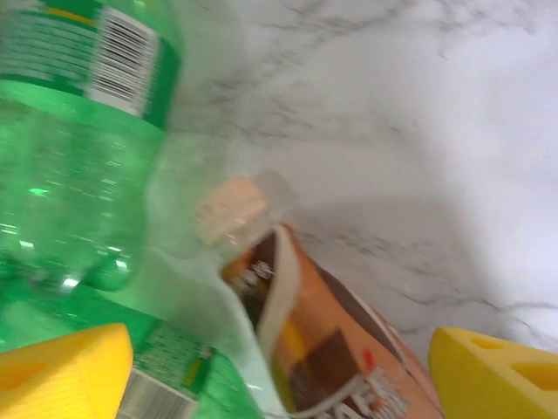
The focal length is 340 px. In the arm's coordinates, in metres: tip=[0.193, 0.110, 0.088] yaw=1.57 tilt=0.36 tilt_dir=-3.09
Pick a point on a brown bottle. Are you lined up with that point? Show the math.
Brown bottle: pixel (340, 364)
Where the gripper would land: (283, 300)
Error right in the picture: about 0.021 m
Error up in the picture: about -0.021 m
Picture right, in the arm's axes = (cos(yaw), sin(yaw)) = (cos(1.57), sin(1.57)) = (0.001, 1.000)
Picture up, in the arm's axes = (-sin(yaw), cos(yaw)) = (-1.000, 0.001)
Move = error right * picture right + error up * picture up = 0.021 * (0.001, 1.000) + (-0.021) * (-1.000, 0.001) = (0.021, 0.021) m
Target = tip + move = (0.193, 0.110) + (0.021, 0.021) = (0.214, 0.131) m
Distance to move = sqrt(0.021^2 + 0.021^2) = 0.030 m
Lined up (within 0.02 m)? 0.030 >= 0.02, so no
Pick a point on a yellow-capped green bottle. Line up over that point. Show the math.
Yellow-capped green bottle: pixel (90, 67)
Where the gripper would land: (283, 300)
Error right in the picture: about -0.062 m
Error up in the picture: about 0.082 m
Picture right, in the arm's axes = (cos(yaw), sin(yaw)) = (cos(1.57), sin(1.57)) = (0.001, 1.000)
Picture up, in the arm's axes = (-sin(yaw), cos(yaw)) = (-1.000, 0.001)
Move = error right * picture right + error up * picture up = -0.062 * (0.001, 1.000) + 0.082 * (-1.000, 0.001) = (-0.082, -0.062) m
Target = tip + move = (0.193, 0.110) + (-0.082, -0.062) = (0.111, 0.048) m
Distance to move = sqrt((-0.082)^2 + (-0.062)^2) = 0.103 m
Lined up already (within 0.02 m)? 0.103 >= 0.02, so no
